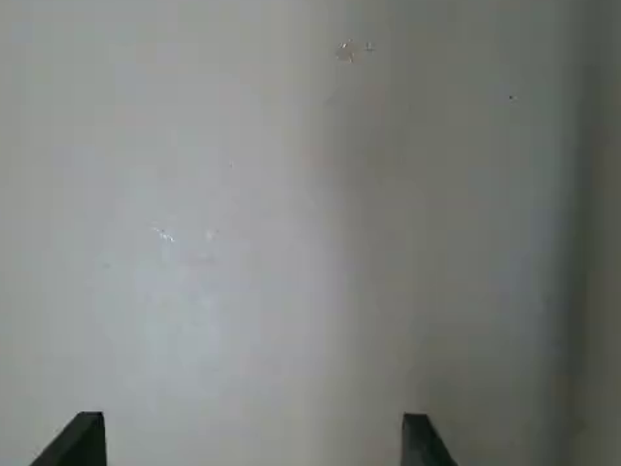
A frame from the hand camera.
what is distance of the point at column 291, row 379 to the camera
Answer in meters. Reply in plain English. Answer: Depth: 0.58 m.
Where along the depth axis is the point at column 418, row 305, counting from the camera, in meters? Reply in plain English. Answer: It's about 0.57 m away.
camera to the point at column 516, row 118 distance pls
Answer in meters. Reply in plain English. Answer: It's about 0.54 m away.
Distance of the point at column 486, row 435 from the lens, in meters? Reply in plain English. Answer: Close to 0.60 m.
